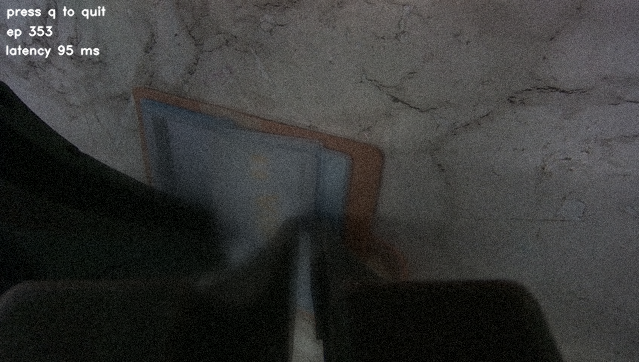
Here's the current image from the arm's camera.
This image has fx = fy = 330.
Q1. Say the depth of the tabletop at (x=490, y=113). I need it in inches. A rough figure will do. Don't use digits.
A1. Four inches.

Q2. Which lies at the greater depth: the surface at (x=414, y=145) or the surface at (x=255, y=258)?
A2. The surface at (x=414, y=145).

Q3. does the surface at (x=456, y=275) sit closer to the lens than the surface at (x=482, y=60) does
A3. Nope.

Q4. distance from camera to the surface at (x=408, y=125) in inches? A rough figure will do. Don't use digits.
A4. Five inches.

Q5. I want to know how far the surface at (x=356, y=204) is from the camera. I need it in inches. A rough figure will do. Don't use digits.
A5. Six inches.

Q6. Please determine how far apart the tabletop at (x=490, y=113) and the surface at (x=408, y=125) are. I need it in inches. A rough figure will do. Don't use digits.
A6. One inch.

